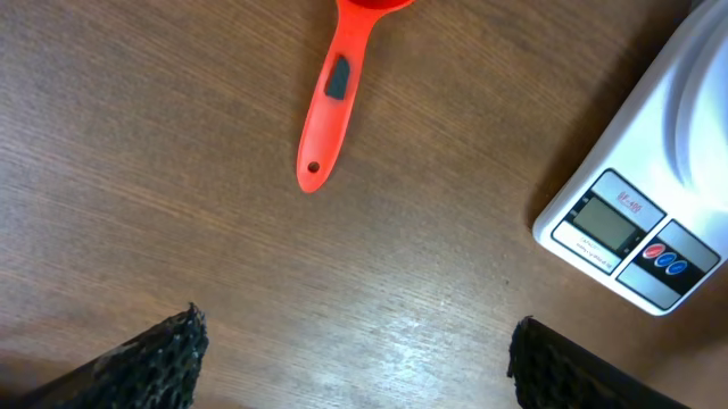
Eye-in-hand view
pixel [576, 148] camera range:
0.242 m
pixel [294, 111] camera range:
0.195 m
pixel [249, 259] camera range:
0.213 m
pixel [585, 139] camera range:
0.241 m
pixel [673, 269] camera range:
0.269 m
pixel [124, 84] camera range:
0.174 m
